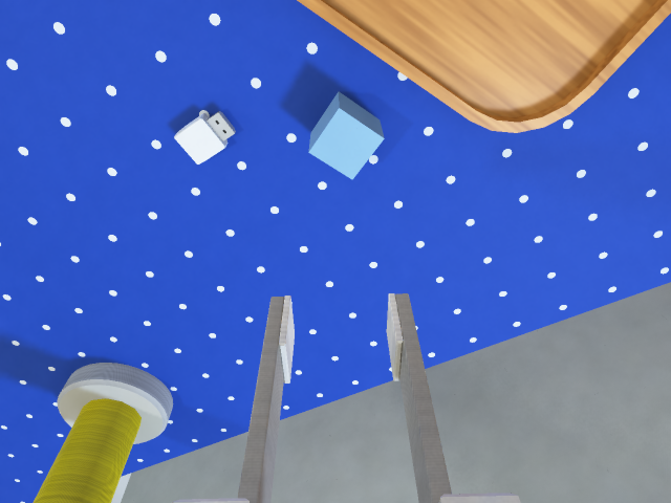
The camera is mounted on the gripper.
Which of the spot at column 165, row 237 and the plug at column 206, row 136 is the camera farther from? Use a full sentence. Of the spot at column 165, row 237 and the plug at column 206, row 136, the more remote from the camera is the spot at column 165, row 237.
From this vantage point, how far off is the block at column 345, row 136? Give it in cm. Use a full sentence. Judging by eye, the block at column 345, row 136 is 23.0 cm from the camera.
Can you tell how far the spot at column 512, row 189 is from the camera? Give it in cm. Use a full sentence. The z-distance from the camera to the spot at column 512, row 189 is 27.9 cm.
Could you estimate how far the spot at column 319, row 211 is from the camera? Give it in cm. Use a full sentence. Judging by eye, the spot at column 319, row 211 is 28.8 cm from the camera.
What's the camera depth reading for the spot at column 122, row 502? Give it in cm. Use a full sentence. In camera coordinates, the spot at column 122, row 502 has a depth of 88.4 cm.
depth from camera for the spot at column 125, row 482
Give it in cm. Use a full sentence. From the viewpoint of this photo, the spot at column 125, row 482 is 199.1 cm away.
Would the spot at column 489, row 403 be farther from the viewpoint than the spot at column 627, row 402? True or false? true
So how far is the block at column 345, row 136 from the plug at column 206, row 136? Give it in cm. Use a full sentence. distance from the block at column 345, row 136 to the plug at column 206, row 136 is roughly 7.9 cm
